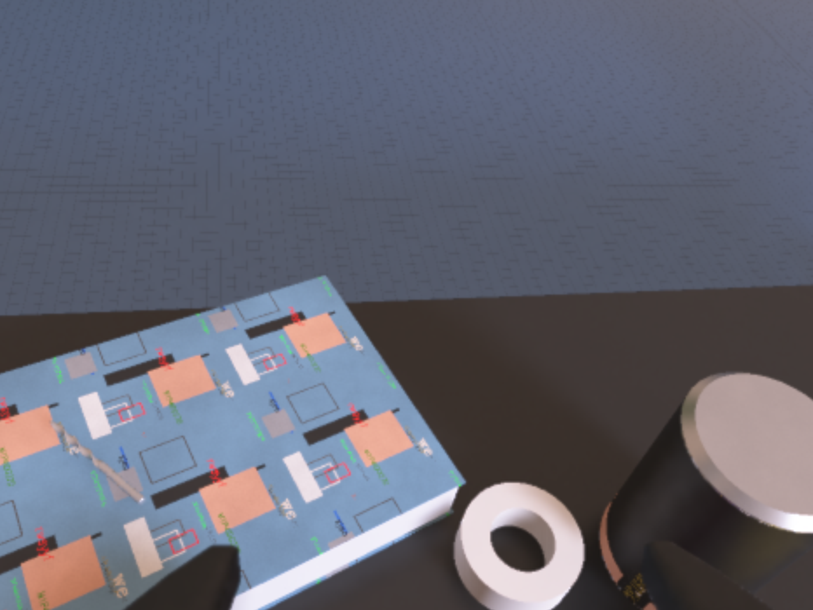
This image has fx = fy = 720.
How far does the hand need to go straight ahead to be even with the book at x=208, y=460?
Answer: About 16.8 cm
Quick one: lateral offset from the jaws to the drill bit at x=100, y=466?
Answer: 14.2 cm to the left
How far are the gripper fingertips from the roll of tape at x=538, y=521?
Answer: About 22.3 cm
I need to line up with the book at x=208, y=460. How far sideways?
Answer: 9.9 cm to the left
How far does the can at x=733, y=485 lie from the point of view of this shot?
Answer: About 27.1 cm
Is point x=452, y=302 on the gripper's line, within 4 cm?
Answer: No
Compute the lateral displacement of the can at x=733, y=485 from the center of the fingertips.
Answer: 11.5 cm to the right
